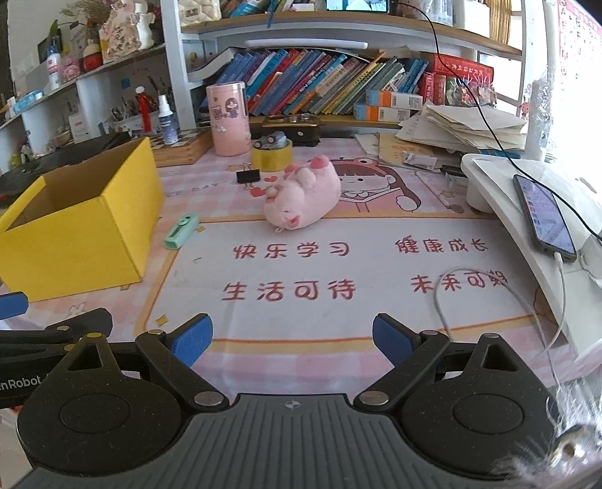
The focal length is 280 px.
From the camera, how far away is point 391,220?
36.7 centimetres

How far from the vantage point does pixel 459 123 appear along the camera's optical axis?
1.473ft

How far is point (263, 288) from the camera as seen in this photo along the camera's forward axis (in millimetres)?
286

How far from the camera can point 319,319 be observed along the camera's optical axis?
25.3 centimetres

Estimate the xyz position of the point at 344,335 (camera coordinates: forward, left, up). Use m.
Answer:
(0.237, -0.048, -0.076)

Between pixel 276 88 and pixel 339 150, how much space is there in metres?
0.269

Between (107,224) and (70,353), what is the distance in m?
0.223

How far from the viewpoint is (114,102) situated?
80.5 cm

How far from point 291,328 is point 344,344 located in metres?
0.051

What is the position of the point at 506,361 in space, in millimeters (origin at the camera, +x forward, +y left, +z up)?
(62, -66, -34)

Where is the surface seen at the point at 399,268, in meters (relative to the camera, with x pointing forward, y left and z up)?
(0.296, -0.122, -0.020)

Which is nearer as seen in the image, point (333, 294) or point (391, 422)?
point (391, 422)

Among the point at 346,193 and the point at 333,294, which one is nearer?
the point at 333,294

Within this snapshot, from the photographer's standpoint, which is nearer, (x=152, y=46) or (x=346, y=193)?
(x=346, y=193)

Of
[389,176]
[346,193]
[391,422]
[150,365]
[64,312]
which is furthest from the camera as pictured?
[389,176]

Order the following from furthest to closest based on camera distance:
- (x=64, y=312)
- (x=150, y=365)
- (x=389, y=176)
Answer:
1. (x=389, y=176)
2. (x=64, y=312)
3. (x=150, y=365)

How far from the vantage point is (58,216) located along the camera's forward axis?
21.7cm

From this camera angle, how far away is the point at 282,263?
313 mm

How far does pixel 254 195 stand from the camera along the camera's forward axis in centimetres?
43.9

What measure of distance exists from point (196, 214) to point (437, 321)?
0.329 m

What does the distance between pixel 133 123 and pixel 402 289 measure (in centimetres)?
94.0

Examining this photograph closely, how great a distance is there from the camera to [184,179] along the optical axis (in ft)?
1.681

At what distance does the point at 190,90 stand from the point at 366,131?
1.545 ft
